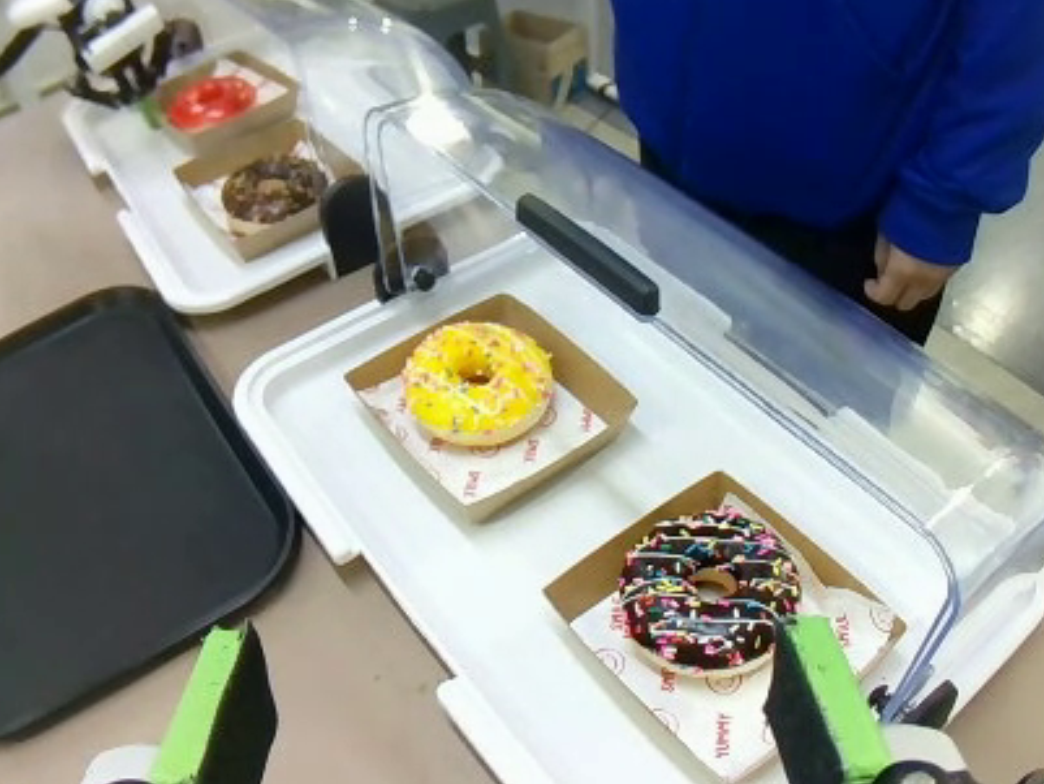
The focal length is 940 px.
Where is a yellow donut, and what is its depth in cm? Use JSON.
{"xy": [477, 378], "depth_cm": 59.6}
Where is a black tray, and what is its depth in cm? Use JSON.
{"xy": [84, 509], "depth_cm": 55.3}
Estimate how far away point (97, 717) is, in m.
0.445
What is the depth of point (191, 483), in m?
0.570
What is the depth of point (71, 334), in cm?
67.6
